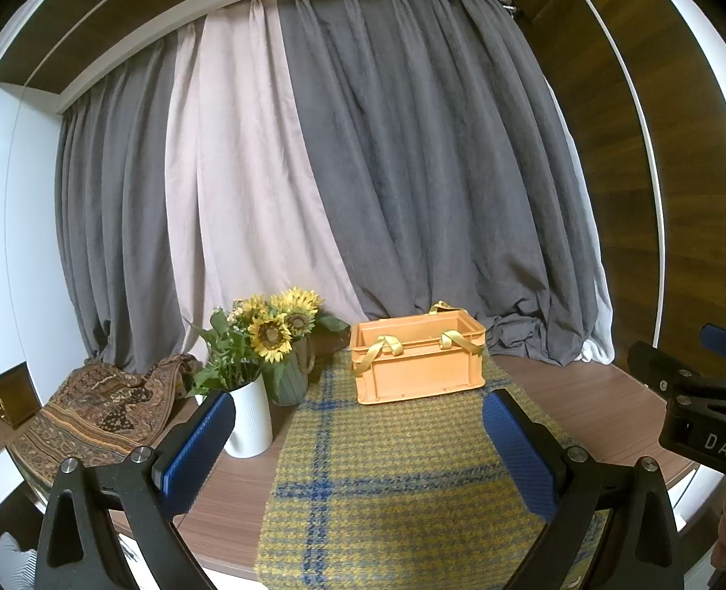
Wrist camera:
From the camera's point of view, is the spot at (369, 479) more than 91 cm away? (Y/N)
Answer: N
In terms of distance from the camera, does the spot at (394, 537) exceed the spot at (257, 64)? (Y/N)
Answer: N
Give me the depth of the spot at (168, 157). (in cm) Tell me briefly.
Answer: Maybe 66.1 cm.
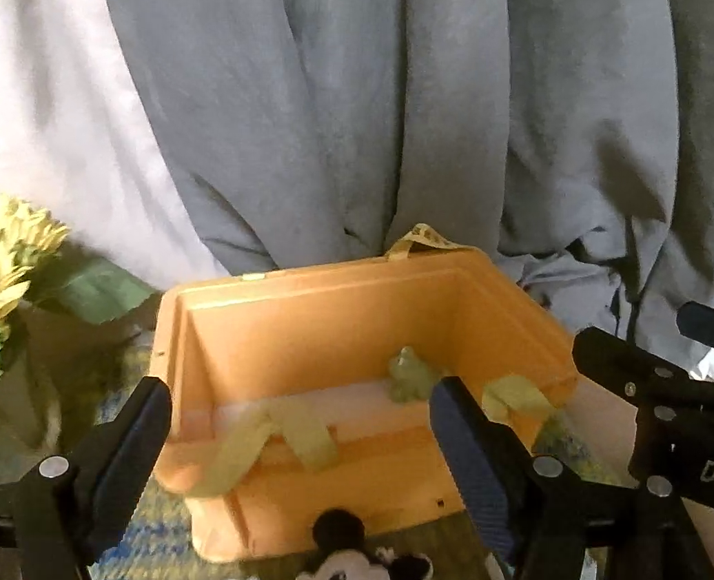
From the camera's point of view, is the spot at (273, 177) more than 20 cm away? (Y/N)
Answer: Y
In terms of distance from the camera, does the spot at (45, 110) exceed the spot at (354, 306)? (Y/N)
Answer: N
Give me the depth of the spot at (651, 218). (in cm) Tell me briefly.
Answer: Maybe 39.2 cm.
